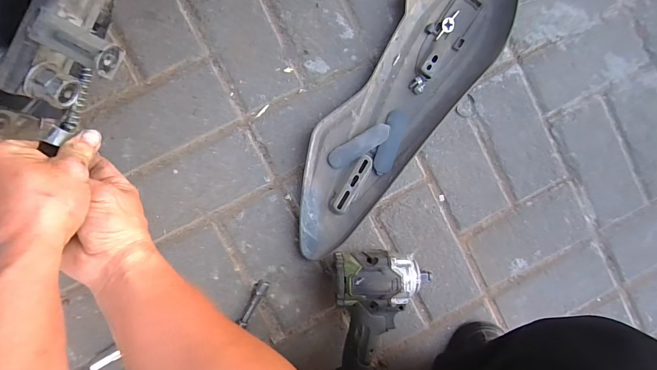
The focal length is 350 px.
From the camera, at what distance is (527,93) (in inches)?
20.34

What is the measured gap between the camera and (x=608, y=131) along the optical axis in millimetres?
526

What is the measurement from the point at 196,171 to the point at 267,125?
0.12 m

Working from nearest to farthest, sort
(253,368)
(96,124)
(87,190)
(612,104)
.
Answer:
(253,368) → (87,190) → (96,124) → (612,104)

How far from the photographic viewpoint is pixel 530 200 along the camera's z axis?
522 mm

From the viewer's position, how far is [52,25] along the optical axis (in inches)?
8.19

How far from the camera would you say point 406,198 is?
50.9cm

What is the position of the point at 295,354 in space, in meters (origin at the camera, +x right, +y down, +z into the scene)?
(-0.048, 0.246, 0.510)

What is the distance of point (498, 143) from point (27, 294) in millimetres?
547

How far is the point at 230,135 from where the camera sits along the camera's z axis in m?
0.48

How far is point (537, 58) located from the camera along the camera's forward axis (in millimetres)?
519

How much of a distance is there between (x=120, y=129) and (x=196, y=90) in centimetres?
11.5

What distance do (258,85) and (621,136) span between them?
0.54m

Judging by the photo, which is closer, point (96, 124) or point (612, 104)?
point (96, 124)

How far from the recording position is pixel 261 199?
488 millimetres

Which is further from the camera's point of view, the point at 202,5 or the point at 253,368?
the point at 202,5

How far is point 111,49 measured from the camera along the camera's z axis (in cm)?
20.2

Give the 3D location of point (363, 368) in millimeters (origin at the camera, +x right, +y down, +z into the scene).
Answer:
(46, 239, 456)

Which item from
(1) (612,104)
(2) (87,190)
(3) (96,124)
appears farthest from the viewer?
(1) (612,104)

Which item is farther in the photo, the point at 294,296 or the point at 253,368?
the point at 294,296

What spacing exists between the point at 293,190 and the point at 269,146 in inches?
2.73

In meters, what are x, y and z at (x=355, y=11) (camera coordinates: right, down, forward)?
(0.038, -0.246, 0.497)

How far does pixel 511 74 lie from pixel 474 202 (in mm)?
196
